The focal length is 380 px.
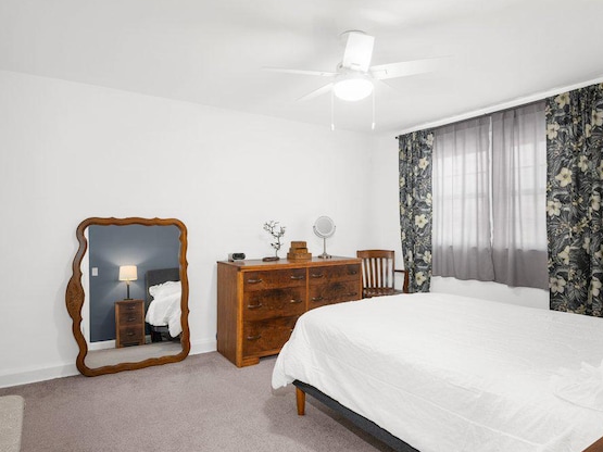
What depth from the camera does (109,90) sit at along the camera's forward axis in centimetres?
345

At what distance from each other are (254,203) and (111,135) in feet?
5.18

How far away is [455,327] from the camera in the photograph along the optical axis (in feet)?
7.21

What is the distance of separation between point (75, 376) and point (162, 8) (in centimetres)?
302

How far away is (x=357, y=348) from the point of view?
2031 millimetres

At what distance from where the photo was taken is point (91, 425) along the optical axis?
2428mm

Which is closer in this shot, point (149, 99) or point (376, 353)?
point (376, 353)

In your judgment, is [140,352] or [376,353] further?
[140,352]

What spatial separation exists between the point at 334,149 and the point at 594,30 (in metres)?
2.86

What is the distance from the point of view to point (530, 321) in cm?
235

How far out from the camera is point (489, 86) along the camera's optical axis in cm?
342

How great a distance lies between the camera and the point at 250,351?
3.57 meters

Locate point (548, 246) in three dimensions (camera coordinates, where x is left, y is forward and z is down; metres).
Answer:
(-2.18, 3.40, 0.18)

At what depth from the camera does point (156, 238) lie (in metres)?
3.62

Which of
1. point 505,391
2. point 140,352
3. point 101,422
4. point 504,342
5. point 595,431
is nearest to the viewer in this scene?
point 595,431

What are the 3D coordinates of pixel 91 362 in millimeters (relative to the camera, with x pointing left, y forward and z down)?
(1843, 3285, 1197)

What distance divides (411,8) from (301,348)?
215 centimetres

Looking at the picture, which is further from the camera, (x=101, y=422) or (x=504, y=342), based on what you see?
(x=101, y=422)

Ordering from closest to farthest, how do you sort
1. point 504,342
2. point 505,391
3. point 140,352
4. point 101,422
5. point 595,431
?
point 595,431 → point 505,391 → point 504,342 → point 101,422 → point 140,352

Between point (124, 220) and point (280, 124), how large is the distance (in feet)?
6.75

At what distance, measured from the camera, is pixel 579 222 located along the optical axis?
3.25 meters

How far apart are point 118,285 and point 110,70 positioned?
1.85m

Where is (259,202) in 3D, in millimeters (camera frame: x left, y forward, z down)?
(483, 4292, -266)
